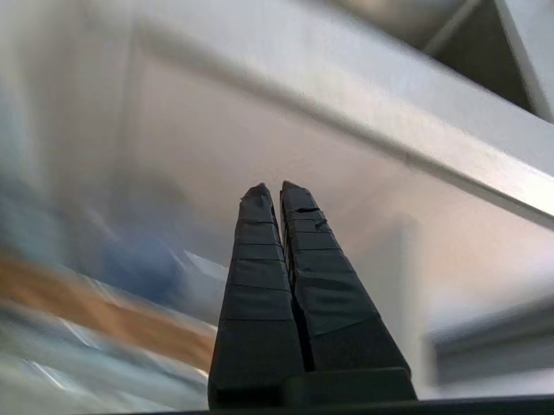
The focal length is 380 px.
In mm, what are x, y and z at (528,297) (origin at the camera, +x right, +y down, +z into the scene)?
(364, 131, 565)

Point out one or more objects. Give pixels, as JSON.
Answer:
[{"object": "blurred bowl", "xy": [139, 271]}]

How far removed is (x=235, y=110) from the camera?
1.256 ft

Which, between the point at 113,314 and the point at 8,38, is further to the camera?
the point at 113,314

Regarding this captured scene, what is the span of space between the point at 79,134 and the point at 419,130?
38.0 cm

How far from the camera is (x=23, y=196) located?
1.526 feet

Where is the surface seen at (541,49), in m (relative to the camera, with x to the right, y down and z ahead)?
(0.384, -0.232, 0.575)

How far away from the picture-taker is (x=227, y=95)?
37.0cm

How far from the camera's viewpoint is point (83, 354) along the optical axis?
421 millimetres

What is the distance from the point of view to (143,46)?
331mm

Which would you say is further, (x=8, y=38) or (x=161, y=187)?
(x=161, y=187)

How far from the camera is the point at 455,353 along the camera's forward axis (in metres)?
0.72

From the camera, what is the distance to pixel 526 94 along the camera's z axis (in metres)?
0.51

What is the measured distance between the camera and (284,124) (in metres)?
0.39

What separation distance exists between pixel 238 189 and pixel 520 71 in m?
0.42

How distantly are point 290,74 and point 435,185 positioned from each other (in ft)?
0.67

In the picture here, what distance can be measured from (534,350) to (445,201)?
342 millimetres

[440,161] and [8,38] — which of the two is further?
[440,161]
